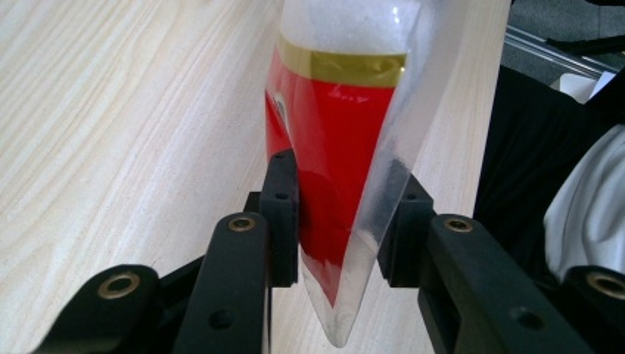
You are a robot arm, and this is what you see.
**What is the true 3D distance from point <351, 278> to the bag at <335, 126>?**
4.3 centimeters.

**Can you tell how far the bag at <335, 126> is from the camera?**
6.9 centimeters.

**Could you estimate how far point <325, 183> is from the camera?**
7.8 centimeters.

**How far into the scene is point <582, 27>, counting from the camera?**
118.3 centimeters.

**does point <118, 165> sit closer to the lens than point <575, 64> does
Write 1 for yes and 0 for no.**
1

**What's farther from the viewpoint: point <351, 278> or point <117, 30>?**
Point <117, 30>.

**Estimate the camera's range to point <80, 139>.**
20.2 centimeters.

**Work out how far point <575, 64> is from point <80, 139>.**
143.7 centimeters.

